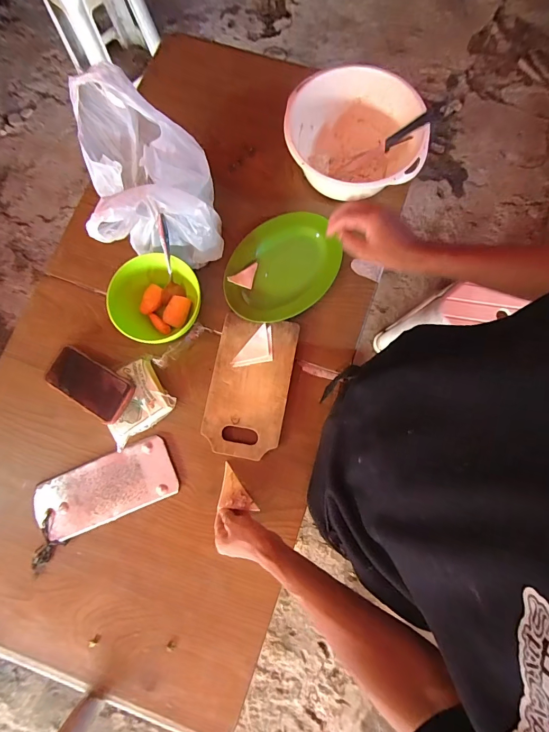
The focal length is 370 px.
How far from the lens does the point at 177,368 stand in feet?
2.168

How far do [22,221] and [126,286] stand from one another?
1347 millimetres

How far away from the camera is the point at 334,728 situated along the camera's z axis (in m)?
1.195

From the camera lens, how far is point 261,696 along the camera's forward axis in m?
1.214

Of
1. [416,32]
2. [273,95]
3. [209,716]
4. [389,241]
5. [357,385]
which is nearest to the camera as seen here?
[357,385]

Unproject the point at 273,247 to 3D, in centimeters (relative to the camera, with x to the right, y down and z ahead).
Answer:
(-0.1, -22.3, 69.2)

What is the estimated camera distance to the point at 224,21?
1820 millimetres

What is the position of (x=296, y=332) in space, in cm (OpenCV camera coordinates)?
(3.9, -5.9, 65.8)

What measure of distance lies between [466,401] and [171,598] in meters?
0.581

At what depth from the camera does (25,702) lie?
1.217 m

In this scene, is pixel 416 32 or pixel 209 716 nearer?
pixel 209 716

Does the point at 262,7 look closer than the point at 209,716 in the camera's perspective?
No

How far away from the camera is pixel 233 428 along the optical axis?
634 millimetres

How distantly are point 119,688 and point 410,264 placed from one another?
779mm

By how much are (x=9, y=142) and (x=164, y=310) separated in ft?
5.401

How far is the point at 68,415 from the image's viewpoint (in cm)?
65.6

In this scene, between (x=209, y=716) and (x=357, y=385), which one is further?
(x=209, y=716)

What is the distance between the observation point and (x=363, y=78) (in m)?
0.664

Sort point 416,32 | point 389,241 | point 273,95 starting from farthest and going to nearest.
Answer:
1. point 416,32
2. point 273,95
3. point 389,241

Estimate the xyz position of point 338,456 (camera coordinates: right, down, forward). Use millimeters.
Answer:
(70, 99, 405)

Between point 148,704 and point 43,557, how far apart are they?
284 mm

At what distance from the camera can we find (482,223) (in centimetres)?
156.0

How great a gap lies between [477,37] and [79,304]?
88.81 inches
